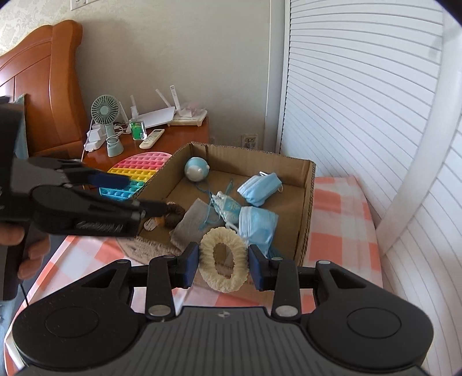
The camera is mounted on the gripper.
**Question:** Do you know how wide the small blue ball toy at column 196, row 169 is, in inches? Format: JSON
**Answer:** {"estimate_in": 1.8}

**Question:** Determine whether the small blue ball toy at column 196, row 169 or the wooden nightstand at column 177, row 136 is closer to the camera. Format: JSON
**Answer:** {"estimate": "small blue ball toy"}

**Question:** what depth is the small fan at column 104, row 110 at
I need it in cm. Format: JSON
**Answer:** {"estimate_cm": 58.5}

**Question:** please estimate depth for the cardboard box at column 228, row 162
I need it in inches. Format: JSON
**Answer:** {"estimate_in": 17.0}

